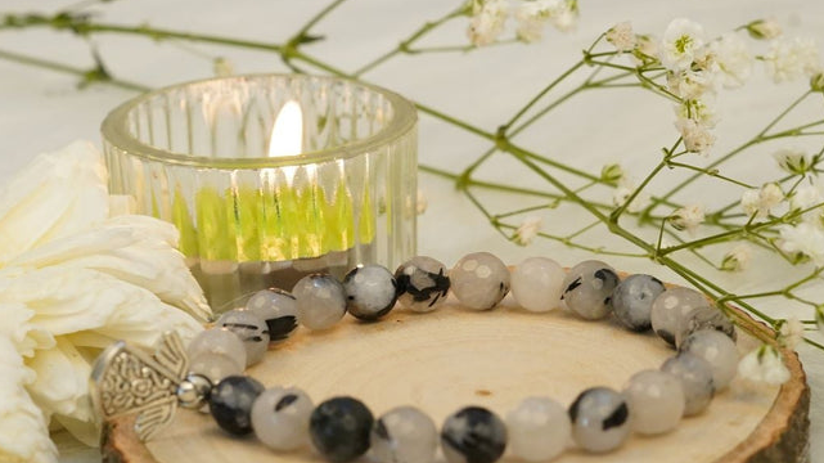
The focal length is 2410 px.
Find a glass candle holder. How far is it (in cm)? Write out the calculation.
Location: (268, 189)
Edges: (107, 158), (414, 192)
Span in the image = √((414 - 107)² + (192 - 158)²) = 309 px
True span ≈ 4.8 cm
Depth = focal length × true span / span in the image = 2410 × 4.8 / 309 = 37.4 cm
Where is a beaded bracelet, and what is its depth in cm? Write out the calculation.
Location: (413, 427)
Edges: (91, 387), (734, 354)
Span in the image = √((734 - 91)² + (387 - 354)²) = 644 px
True span ≈ 8.7 cm
Depth = focal length × true span / span in the image = 2410 × 8.7 / 644 = 32.6 cm
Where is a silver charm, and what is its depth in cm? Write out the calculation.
Location: (140, 383)
Edges: (94, 410), (185, 356)
Span in the image = √((185 - 94)² + (410 - 356)²) = 106 px
True span ≈ 1.4 cm
Depth = focal length × true span / span in the image = 2410 × 1.4 / 106 = 31.8 cm
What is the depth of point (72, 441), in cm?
35.8
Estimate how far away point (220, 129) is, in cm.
41.1
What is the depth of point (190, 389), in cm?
32.7
